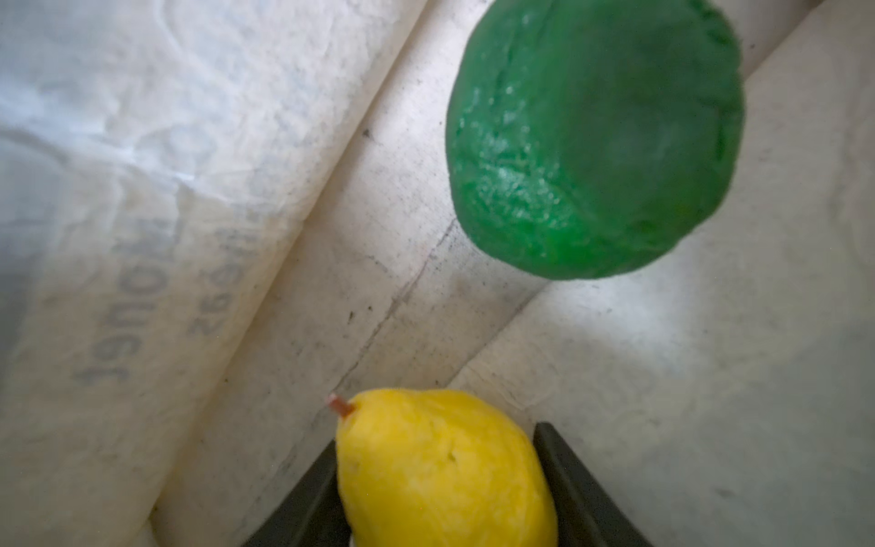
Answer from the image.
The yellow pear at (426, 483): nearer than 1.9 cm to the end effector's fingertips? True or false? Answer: False.
